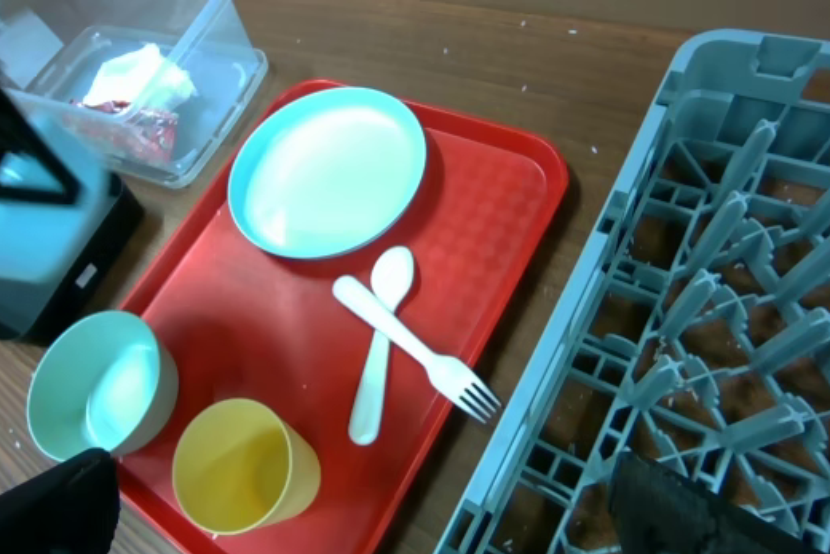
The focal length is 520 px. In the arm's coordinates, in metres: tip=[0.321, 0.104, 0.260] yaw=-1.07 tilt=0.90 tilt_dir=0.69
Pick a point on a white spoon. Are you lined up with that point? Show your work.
White spoon: at (395, 264)
Going straight down, the gripper lands at: (446, 514)
Error right in the picture ≈ -0.038 m
Error up in the picture ≈ 0.187 m
Picture right, in the arm's axes = (cos(yaw), sin(yaw)) = (cos(-1.07), sin(-1.07)) = (0.480, -0.877)
Picture up, in the arm's axes = (-sin(yaw), cos(yaw)) = (0.877, 0.480)
Move = error right × picture right + error up × picture up = -0.038 × (0.480, -0.877) + 0.187 × (0.877, 0.480) = (0.146, 0.123) m
New position = tip + move = (0.321, 0.104) + (0.146, 0.123) = (0.467, 0.227) m
Distance to move = √(0.146² + 0.123²) = 0.191 m
Lined up (within 0.02 m)? 0.191 ≥ 0.02, so no
